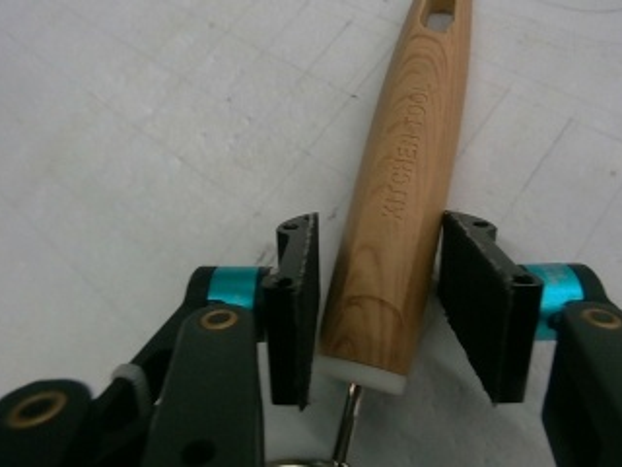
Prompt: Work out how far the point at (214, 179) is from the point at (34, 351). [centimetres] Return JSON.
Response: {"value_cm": 7.5}

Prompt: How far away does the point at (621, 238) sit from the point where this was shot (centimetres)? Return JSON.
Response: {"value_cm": 9.8}

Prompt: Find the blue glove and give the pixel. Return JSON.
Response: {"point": null}

